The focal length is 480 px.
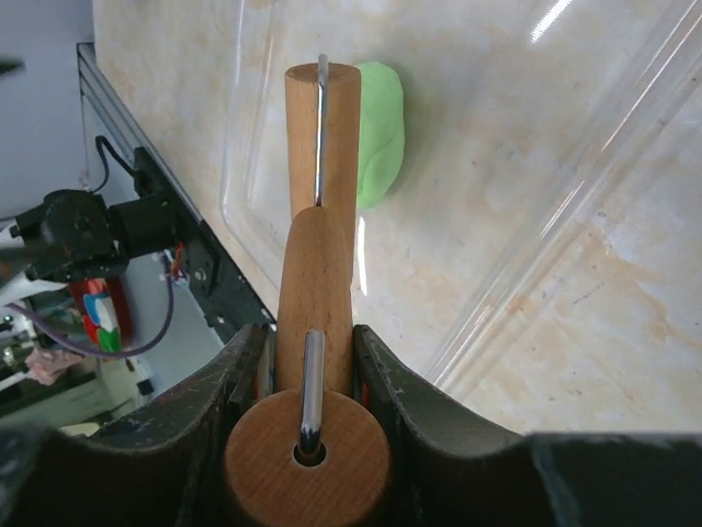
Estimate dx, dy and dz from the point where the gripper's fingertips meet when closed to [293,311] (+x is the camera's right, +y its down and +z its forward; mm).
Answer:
(-3, -8, -15)

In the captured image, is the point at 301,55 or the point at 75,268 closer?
the point at 301,55

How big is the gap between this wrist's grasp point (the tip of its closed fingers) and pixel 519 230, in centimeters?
12.7

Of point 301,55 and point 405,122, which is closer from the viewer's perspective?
point 405,122

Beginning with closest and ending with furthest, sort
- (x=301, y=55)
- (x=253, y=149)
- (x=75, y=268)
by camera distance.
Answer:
(x=301, y=55) < (x=253, y=149) < (x=75, y=268)

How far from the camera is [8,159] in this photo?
675 mm

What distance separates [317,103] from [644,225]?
133 millimetres

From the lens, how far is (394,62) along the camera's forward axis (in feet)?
0.820

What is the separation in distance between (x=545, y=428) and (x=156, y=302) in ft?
1.953

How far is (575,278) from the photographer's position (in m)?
0.215

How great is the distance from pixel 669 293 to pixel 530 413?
0.325 ft

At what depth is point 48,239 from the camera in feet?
1.415

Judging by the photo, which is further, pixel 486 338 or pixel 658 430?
pixel 486 338

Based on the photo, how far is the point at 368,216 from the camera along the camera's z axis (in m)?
0.302

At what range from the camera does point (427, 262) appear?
0.277 metres

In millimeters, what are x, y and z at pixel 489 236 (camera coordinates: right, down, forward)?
(68, -13, 240)

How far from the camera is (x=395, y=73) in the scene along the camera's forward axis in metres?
0.243

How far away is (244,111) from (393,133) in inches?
6.73

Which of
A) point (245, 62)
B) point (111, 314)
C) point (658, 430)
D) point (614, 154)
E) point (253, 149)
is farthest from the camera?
point (111, 314)

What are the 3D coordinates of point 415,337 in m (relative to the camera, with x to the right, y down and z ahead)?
(0.040, 0.047, 0.304)

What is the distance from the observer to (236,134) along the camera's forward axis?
39.1 cm

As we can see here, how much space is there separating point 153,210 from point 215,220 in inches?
3.36

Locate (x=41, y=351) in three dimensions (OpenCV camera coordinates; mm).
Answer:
(-2034, 579, 2963)

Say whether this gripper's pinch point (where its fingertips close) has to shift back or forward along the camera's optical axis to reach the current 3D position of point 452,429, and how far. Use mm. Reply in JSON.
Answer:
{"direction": "back", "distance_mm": 77}

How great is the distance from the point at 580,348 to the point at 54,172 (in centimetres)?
80.6

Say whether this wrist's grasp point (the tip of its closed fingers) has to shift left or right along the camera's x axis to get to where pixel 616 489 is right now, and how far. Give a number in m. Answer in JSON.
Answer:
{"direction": "right", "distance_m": 0.031}

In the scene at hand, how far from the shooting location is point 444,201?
25.4 cm
